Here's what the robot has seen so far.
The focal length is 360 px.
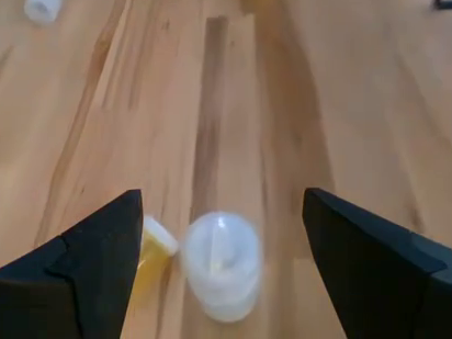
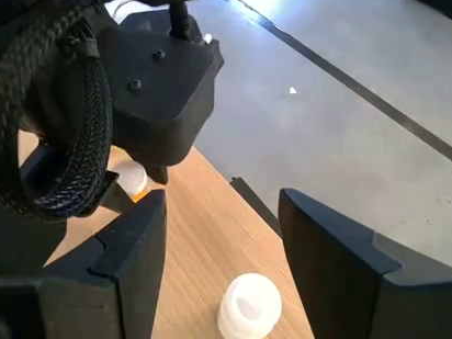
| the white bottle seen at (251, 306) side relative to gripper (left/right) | right |
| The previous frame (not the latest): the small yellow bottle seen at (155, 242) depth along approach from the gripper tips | 6.3 cm |
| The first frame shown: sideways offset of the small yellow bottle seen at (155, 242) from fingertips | 3.2 cm to the left |
